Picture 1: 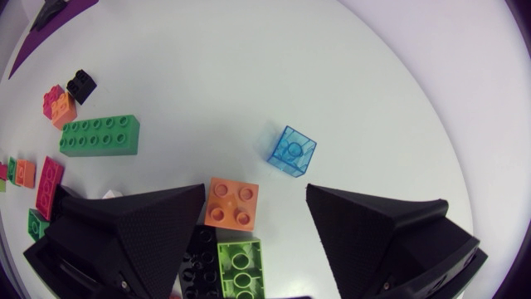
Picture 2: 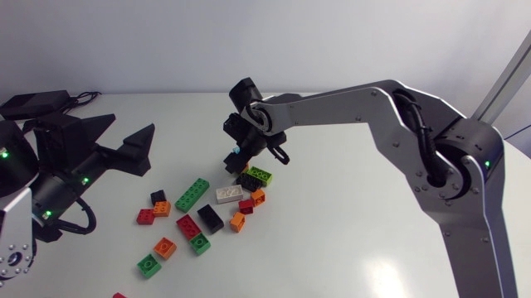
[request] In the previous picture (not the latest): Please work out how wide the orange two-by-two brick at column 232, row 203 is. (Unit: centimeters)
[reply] Around 3 centimetres.
